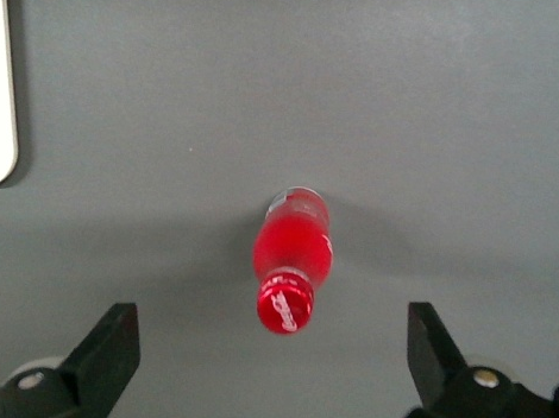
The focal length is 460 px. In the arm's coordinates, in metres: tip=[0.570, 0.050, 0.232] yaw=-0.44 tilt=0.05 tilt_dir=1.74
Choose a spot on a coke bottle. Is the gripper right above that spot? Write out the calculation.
Coke bottle: pixel (291, 261)
Where the gripper would land: (289, 213)
Error right in the image ≈ 0.004 m
Error up in the image ≈ -0.015 m
Image right, in the arm's axes = (cos(yaw), sin(yaw)) = (cos(-0.44), sin(-0.44)) = (0.905, -0.426)
Image up, in the arm's axes = (-sin(yaw), cos(yaw)) = (0.426, 0.905)
Move = error right × image right + error up × image up = 0.004 × (0.905, -0.426) + (-0.015) × (0.426, 0.905) = (-0.003, -0.015) m
Goal = tip + move = (0.570, 0.050) + (-0.003, -0.015) = (0.567, 0.035) m
Length of the move = √((-0.003)² + (-0.015)²) = 0.015 m
Lined up (within 0.02 m)? 0.015 < 0.02, so yes
